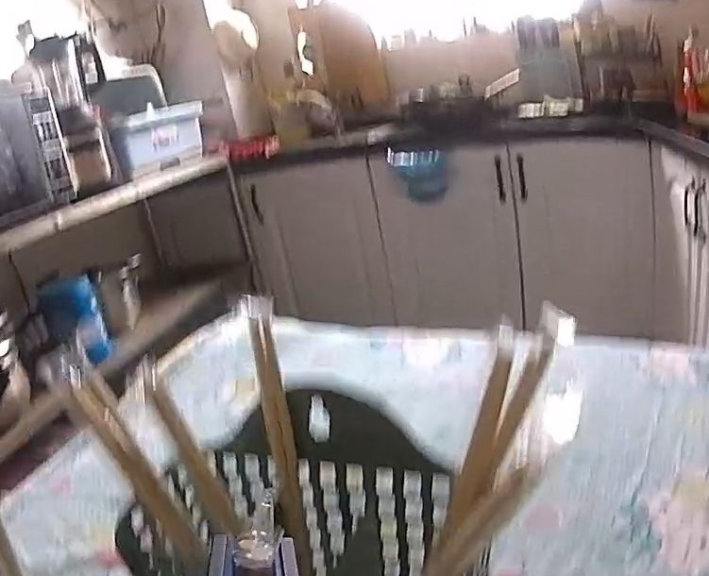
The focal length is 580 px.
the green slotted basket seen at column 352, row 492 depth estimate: 0.3 metres
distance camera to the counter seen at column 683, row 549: 0.3 metres
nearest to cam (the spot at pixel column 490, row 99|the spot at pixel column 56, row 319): the spot at pixel column 56, row 319
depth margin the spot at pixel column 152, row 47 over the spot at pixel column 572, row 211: 0.4 metres
